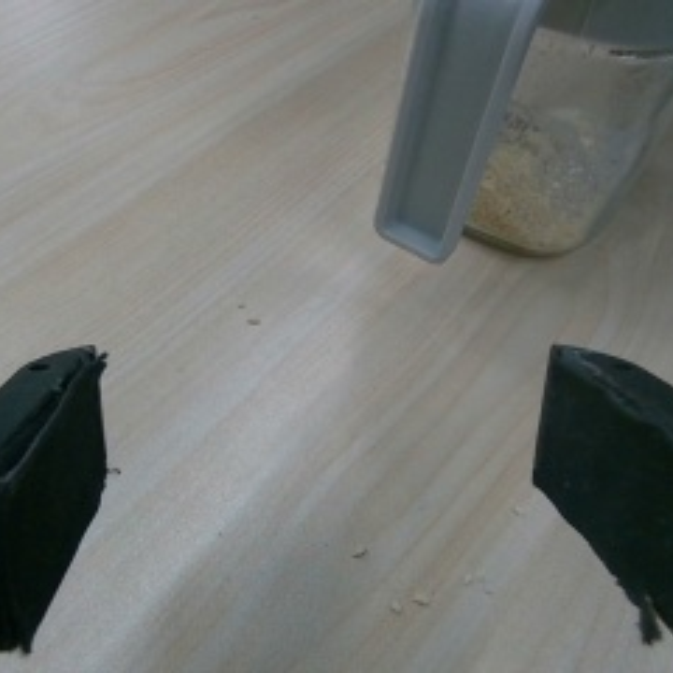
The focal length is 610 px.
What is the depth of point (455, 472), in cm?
14.9
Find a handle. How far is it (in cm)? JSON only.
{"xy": [472, 40], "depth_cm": 12.3}
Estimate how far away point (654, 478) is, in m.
0.075
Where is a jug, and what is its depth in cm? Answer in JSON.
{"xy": [522, 141], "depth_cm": 15.9}
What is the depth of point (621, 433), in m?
0.081
